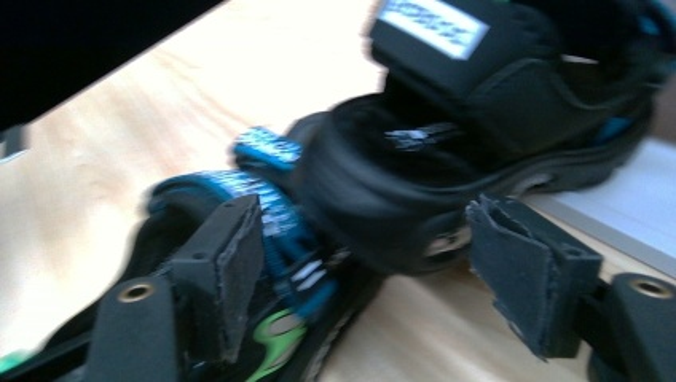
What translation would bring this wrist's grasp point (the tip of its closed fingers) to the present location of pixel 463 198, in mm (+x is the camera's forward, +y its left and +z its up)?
(6, -34, 4)

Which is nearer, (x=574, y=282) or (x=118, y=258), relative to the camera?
(x=574, y=282)

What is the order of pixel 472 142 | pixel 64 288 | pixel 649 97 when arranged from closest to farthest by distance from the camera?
pixel 472 142 < pixel 649 97 < pixel 64 288

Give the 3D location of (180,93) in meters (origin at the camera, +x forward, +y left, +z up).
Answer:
(0.312, 0.141, 0.088)

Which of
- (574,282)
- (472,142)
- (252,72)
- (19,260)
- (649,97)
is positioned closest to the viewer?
(574,282)

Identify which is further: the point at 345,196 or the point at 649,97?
the point at 649,97

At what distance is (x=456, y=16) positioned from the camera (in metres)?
0.109

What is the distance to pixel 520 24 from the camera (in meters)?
0.105

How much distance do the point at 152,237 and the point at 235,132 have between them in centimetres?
16.0

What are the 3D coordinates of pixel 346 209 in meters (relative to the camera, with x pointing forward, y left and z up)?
(0.114, -0.003, -0.006)

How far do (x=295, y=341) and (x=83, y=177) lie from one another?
9.70 inches

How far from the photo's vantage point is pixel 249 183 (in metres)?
0.119

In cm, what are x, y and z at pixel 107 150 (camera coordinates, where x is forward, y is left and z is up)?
(28.7, 19.1, 3.4)

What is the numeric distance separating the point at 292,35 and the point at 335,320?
0.276 m

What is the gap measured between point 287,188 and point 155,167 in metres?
0.179

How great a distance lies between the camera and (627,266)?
0.504 feet

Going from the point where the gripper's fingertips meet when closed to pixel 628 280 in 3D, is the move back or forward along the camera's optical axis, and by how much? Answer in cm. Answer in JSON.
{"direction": "back", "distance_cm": 5.3}

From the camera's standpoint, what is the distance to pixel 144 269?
11.6 cm

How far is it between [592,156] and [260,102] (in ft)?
0.731

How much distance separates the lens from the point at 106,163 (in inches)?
10.91

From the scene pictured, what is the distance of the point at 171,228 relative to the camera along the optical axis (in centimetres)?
11.9

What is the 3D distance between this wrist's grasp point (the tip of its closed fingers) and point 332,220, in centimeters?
1.2

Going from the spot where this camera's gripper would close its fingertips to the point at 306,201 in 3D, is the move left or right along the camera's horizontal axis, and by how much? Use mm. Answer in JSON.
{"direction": "left", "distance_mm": 19}

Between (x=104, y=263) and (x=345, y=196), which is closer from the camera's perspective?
(x=345, y=196)

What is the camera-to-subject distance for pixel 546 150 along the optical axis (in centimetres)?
13.4

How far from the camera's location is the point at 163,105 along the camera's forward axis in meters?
0.307
